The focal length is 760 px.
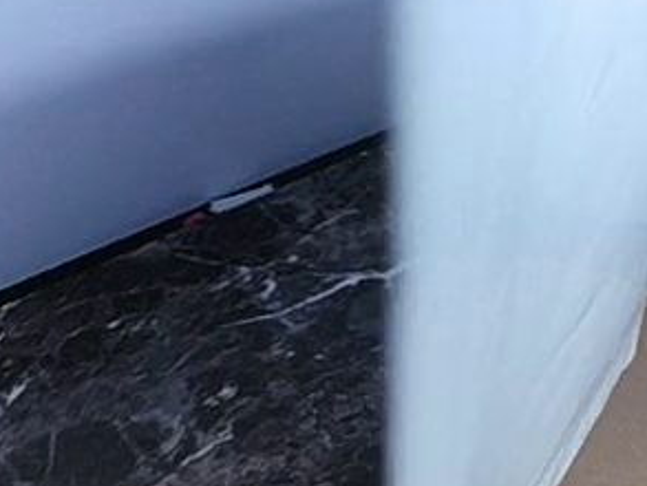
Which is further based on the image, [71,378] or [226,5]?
[226,5]

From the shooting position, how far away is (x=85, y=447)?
495mm

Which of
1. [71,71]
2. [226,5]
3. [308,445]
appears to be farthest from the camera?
[226,5]

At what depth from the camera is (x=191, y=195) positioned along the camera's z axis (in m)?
0.69

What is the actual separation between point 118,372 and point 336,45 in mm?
358

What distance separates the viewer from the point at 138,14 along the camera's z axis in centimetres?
54.9

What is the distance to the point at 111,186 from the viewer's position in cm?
62.6

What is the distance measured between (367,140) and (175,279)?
10.53 inches

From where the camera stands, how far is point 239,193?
0.72m

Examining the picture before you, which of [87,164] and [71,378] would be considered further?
[87,164]

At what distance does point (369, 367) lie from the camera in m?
0.56

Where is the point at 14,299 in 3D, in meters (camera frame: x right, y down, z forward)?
(-0.253, 0.050, 0.589)

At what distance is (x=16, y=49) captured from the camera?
1.656ft

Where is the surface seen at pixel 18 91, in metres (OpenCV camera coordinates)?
(-0.228, -0.106, 0.525)

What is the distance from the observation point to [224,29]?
1.987ft

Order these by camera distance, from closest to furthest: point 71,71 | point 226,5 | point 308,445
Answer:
point 308,445, point 71,71, point 226,5

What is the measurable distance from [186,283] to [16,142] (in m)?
0.18

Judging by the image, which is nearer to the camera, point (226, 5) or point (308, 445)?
point (308, 445)

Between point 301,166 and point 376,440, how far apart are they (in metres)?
0.32

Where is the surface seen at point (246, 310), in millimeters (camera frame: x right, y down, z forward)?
(-61, 53, 596)

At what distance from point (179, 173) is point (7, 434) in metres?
0.28

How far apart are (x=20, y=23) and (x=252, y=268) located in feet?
0.88

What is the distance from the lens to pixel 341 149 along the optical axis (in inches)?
29.95
